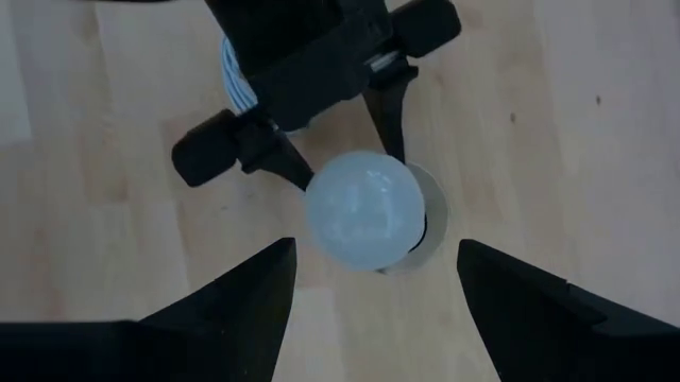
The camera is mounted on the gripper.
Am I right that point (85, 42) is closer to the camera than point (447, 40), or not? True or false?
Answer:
False.
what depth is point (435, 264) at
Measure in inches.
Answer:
11.6
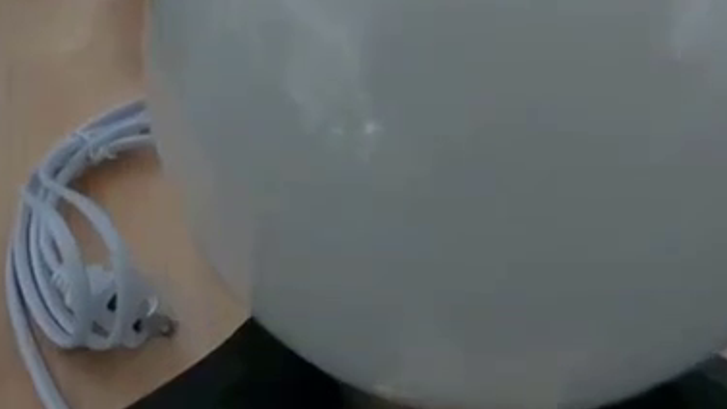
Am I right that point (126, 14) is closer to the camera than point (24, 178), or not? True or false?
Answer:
False.
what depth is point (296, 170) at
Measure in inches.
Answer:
2.2
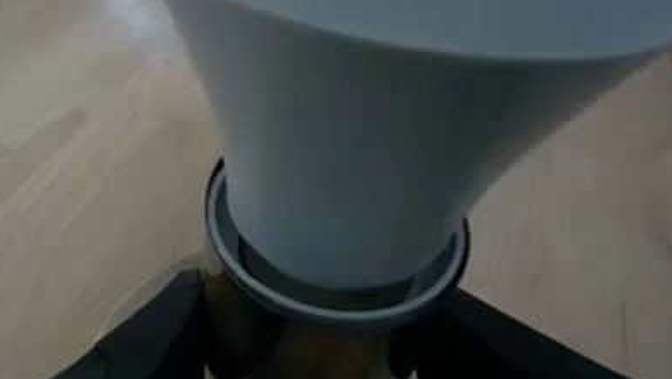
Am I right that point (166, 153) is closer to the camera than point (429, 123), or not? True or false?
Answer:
False.
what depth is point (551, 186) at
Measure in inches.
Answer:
8.7
